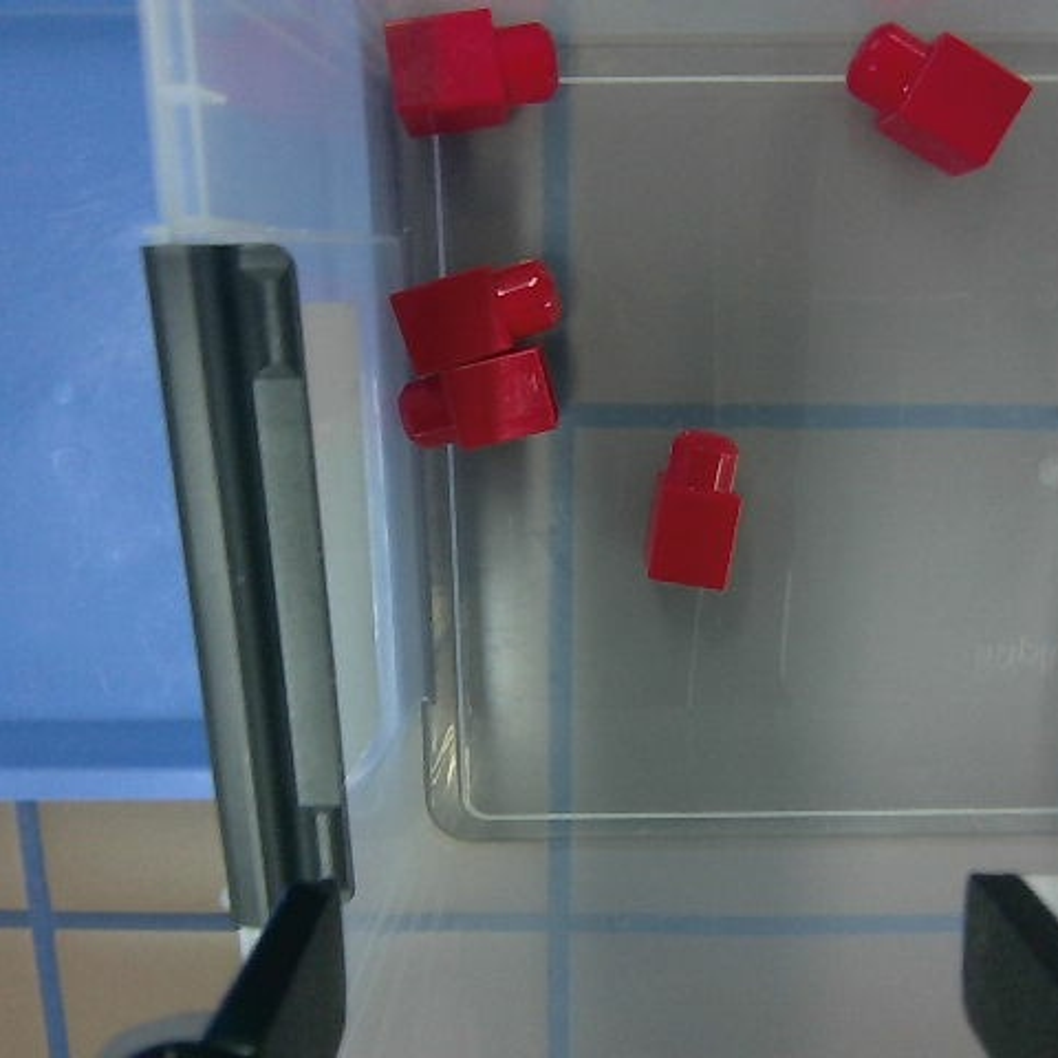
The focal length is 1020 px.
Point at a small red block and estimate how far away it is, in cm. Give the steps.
Pixel: (461, 71)
Edges: (394, 81), (555, 57)
Size in pixels = √((555 - 394)² + (81 - 57)²) = 163 px
Real size ≈ 5.7 cm
Distance from the camera = focal length · real size / size in pixels = 1020 · 5.7 / 163 = 35.7 cm
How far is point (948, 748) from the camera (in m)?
0.45
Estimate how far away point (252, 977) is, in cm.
11.9
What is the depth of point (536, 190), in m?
0.39
